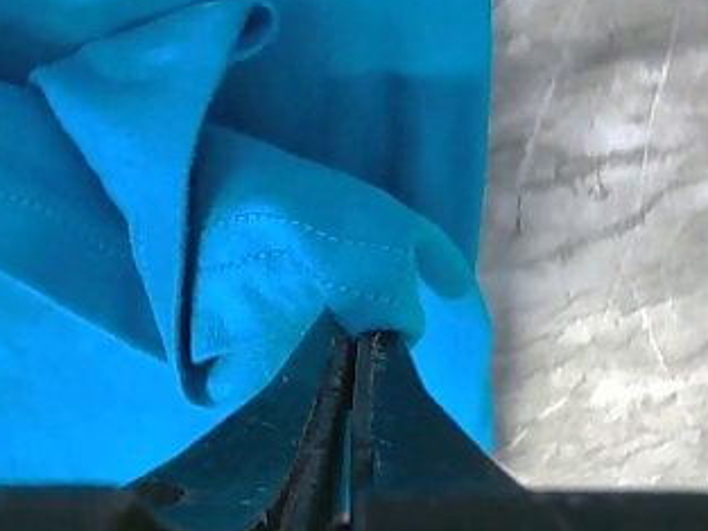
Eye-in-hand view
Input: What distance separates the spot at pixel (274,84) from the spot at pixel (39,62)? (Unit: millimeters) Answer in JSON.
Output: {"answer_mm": 47}
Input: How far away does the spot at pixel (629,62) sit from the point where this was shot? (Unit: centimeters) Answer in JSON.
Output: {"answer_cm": 17.6}
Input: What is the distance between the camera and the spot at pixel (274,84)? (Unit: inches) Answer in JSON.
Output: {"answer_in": 7.0}
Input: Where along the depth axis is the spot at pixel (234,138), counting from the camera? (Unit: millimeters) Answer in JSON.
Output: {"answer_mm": 155}
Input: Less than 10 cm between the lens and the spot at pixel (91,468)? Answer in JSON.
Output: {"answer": false}
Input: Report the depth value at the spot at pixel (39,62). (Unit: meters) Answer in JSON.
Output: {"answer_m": 0.178}
